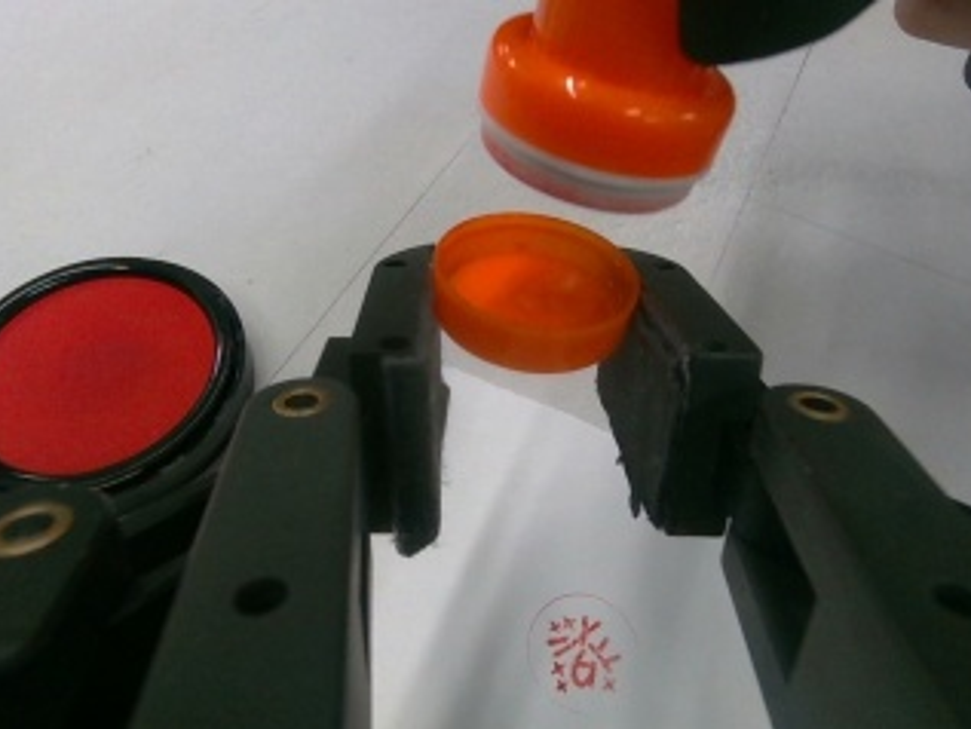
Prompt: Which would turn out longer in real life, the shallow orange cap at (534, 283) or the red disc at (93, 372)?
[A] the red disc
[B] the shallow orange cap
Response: [A] the red disc

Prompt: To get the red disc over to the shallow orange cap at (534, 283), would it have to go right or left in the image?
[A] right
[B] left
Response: [A] right

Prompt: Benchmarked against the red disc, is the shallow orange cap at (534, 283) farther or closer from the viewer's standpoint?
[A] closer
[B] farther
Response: [A] closer

